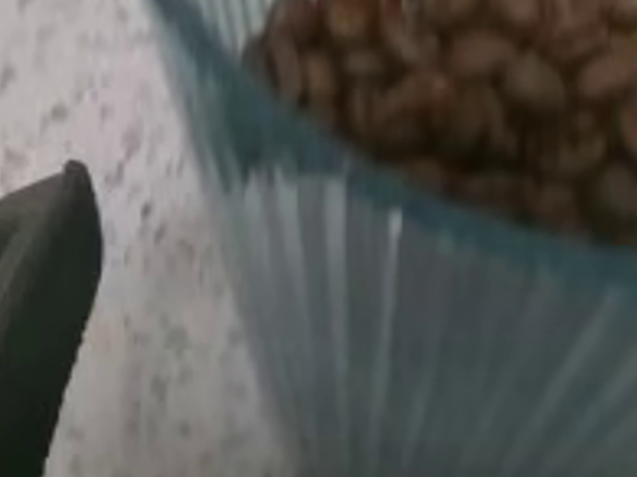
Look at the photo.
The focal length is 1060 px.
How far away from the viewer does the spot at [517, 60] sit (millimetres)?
122
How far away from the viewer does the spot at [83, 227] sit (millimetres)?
118
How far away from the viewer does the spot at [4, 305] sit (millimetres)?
98
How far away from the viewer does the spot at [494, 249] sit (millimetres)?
68
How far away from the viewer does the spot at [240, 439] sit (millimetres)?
171
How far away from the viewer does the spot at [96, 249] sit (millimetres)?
123
